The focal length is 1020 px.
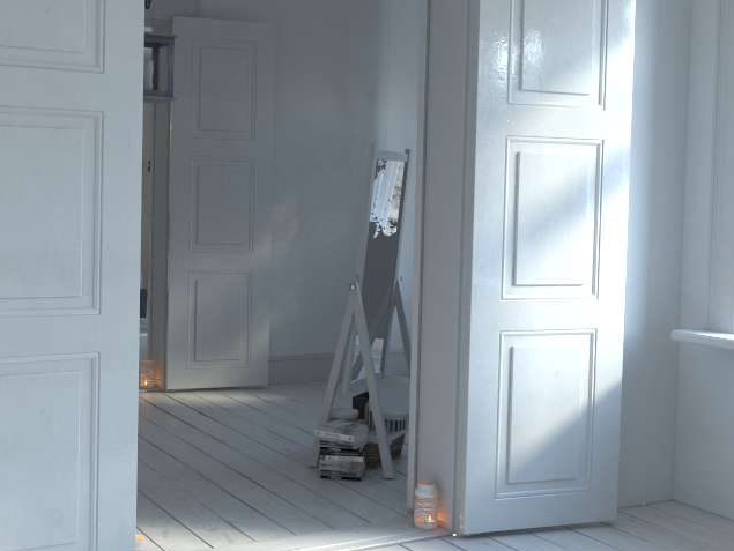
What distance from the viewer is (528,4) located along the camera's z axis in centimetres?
377

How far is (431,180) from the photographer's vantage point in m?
3.97

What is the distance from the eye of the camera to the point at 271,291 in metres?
6.80

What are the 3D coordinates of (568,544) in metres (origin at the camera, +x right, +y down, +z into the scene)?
(0.73, 0.98, 3.85)

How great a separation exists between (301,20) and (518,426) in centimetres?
378

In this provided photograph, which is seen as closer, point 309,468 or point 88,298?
point 88,298

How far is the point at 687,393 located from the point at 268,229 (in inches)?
118

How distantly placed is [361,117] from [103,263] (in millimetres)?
4254

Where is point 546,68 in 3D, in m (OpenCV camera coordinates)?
(0.66, -0.76, 3.82)

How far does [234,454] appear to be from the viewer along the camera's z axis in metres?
4.93

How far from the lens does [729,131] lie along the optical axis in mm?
4128

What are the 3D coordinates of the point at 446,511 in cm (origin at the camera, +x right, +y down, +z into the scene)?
(30, 89, 393)

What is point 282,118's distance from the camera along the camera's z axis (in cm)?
674

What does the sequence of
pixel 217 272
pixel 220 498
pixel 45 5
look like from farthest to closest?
1. pixel 217 272
2. pixel 220 498
3. pixel 45 5

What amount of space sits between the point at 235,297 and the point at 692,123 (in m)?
3.16

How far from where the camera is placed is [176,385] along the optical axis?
6.40 meters

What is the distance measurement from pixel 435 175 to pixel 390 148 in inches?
130

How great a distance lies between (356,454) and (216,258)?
2262mm

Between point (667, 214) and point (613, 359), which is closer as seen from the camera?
point (613, 359)

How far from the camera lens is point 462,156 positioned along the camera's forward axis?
3.80m

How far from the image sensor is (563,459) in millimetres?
3982

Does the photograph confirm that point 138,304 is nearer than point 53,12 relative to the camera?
No

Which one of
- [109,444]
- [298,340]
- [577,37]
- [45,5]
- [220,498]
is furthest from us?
[298,340]
